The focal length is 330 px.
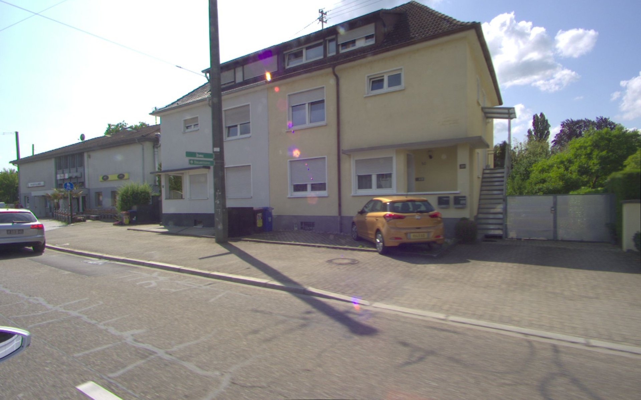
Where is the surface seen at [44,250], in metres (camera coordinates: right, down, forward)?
(-9.46, 1.45, 11.24)

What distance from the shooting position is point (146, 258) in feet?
29.3

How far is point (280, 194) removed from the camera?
1526 centimetres

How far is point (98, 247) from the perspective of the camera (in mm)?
11192

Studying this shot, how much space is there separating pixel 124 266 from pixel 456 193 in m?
10.2

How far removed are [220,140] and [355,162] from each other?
17.1ft

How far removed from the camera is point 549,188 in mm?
24127

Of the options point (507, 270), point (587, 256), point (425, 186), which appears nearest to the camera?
point (507, 270)

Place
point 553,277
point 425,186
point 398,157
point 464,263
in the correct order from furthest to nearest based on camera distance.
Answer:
point 425,186 → point 398,157 → point 464,263 → point 553,277

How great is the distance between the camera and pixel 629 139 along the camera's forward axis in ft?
75.7

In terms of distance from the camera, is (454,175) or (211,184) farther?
(211,184)

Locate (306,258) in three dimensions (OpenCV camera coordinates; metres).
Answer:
(-0.36, 1.30, 8.50)

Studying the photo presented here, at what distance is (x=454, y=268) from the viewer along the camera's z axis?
23.8ft

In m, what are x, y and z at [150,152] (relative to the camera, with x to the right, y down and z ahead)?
(-14.97, -4.55, 28.85)

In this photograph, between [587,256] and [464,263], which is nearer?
[464,263]

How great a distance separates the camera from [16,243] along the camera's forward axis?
33.1 feet

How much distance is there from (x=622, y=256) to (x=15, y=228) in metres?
17.1

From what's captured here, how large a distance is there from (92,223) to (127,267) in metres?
18.5

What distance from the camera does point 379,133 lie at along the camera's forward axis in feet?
41.2

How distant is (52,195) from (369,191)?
3813 cm

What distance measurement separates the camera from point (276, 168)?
1532cm

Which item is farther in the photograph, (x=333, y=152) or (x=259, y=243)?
(x=333, y=152)

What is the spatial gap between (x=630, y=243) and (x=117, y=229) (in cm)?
2158
